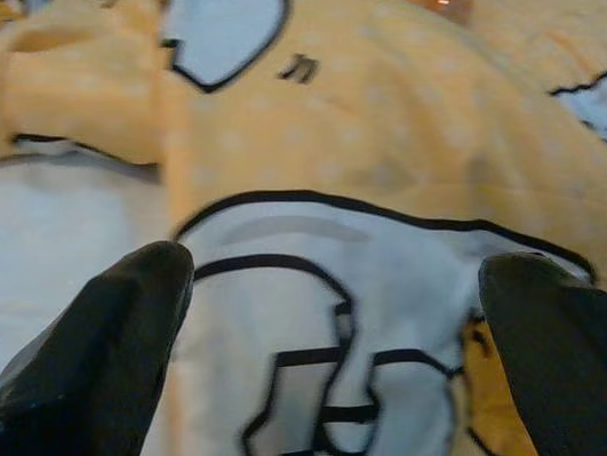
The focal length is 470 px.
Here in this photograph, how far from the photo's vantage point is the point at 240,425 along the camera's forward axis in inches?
7.05

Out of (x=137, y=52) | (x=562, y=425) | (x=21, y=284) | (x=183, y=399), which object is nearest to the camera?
(x=562, y=425)

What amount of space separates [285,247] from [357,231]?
0.125ft

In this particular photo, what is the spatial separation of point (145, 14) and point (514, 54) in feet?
0.947

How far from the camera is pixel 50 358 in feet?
0.198

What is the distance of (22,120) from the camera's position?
0.264m

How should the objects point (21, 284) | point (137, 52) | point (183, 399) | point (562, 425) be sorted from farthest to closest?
point (137, 52) → point (21, 284) → point (183, 399) → point (562, 425)

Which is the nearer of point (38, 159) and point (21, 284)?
point (21, 284)

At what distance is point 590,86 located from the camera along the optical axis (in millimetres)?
369

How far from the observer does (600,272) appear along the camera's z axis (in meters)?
0.270

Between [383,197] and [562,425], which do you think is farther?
[383,197]

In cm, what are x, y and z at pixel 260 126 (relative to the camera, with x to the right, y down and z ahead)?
(-2.2, -5.1, 23.1)

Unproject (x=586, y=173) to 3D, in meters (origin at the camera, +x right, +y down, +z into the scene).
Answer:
(0.157, -0.030, 0.257)

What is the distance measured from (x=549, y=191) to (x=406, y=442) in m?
0.153

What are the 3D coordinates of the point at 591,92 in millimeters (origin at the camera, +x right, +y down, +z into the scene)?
(227, -108, 365)

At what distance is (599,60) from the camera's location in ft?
1.276

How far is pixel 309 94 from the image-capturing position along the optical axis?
9.47 inches

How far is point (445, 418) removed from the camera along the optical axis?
25.3 cm

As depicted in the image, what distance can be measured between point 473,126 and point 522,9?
0.271m

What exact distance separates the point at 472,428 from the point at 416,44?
0.757ft

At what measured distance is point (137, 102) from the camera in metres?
0.250
